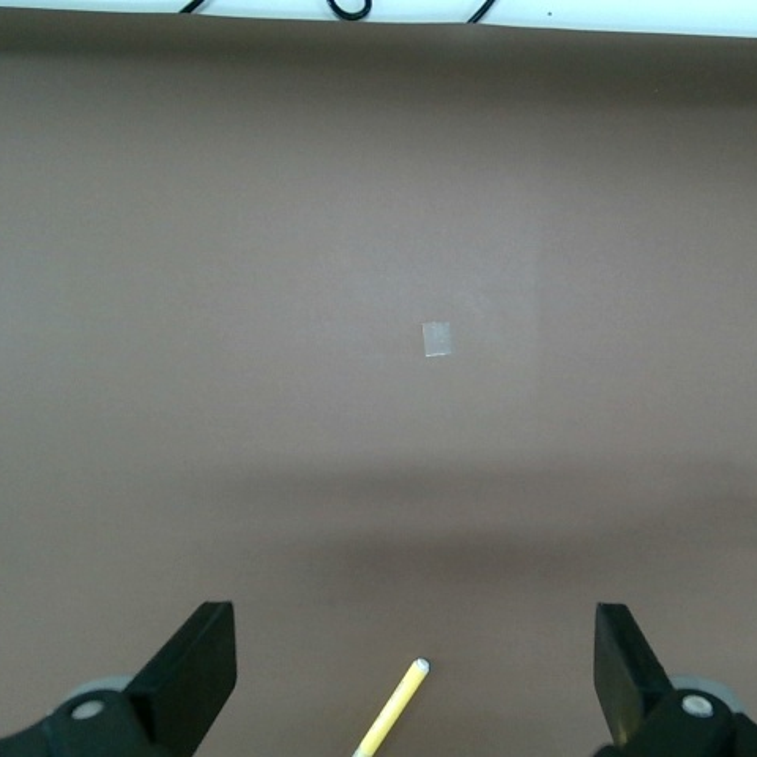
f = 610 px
In this image, the yellow pen seen at x=415, y=674 sits on the gripper's left.
The end-effector-frame vertical offset from the gripper line to the yellow pen seen at x=415, y=674 comes out to 0.233 meters down.
